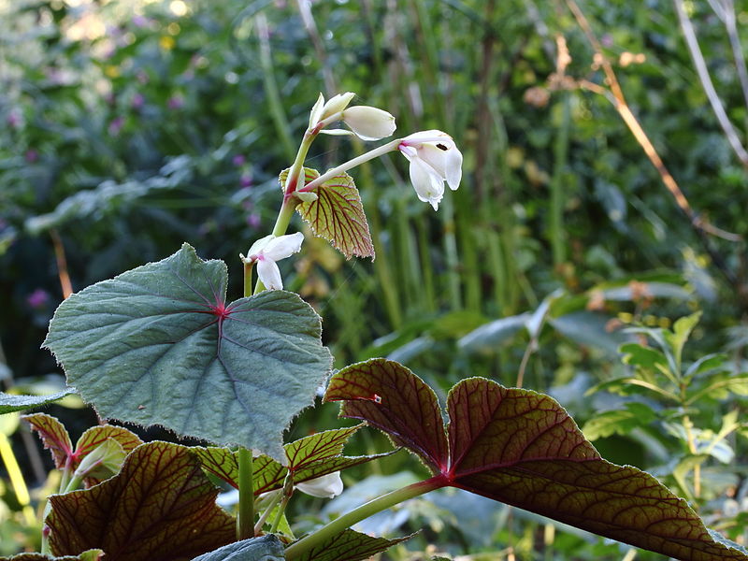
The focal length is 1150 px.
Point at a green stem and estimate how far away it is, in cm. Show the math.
Position in the image: (352, 164)
Endpoints: (296, 190), (402, 139)
Size in the image = √((402 - 296)² + (190 - 139)²) = 118 px
Actual size ≈ 4.0 cm
Depth = focal length · actual size / size in the image = 1150 · 4.0 / 118 = 39.0 cm
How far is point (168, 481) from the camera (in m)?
0.38
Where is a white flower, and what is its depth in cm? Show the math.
Position in the image: (432, 164)
Endpoints: (424, 131), (438, 208)
Size in the image = √((438 - 424)² + (208 - 131)²) = 78 px
Actual size ≈ 2.8 cm
Depth = focal length · actual size / size in the image = 1150 · 2.8 / 78 = 41.3 cm
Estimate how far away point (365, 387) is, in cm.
38.4
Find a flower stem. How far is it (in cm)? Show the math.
Position in the image: (246, 463)
Endpoints: (246, 263), (246, 538)
Size in the image = 538 - 263 = 275 px
Actual size ≈ 9.1 cm
Depth = focal length · actual size / size in the image = 1150 · 9.1 / 275 = 38.1 cm
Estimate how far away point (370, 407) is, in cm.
39.0
